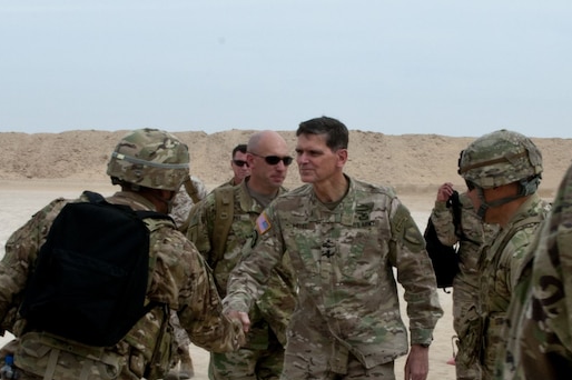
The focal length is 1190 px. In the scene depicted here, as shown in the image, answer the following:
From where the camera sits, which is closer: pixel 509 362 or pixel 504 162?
pixel 509 362

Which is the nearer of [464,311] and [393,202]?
[393,202]

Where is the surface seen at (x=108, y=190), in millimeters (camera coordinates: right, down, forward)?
(-7448, 34, 50150)

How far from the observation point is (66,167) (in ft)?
217

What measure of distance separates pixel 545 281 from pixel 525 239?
274 cm

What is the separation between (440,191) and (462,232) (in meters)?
0.42

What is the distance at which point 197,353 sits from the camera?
13.9 metres

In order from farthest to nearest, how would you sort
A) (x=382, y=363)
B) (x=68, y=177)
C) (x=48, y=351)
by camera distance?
1. (x=68, y=177)
2. (x=382, y=363)
3. (x=48, y=351)

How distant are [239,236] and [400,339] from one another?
183 cm

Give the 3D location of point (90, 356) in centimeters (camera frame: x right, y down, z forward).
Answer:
(-82, 70, 496)

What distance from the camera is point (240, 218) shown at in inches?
303

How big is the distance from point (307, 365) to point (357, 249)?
2.17 ft

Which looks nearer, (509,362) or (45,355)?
(509,362)

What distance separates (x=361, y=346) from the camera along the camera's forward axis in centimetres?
605

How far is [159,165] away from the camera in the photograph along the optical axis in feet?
17.2

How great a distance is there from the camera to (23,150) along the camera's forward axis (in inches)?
2831

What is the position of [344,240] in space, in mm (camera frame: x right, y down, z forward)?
(308, 267, 6255)

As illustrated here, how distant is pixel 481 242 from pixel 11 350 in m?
5.85

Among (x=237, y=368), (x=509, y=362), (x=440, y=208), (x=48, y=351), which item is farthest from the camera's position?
(x=440, y=208)

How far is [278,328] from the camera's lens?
23.6 ft

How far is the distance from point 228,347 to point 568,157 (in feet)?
224

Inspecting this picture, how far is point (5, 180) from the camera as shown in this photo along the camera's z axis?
56.8 meters

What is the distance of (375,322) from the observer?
20.1 ft
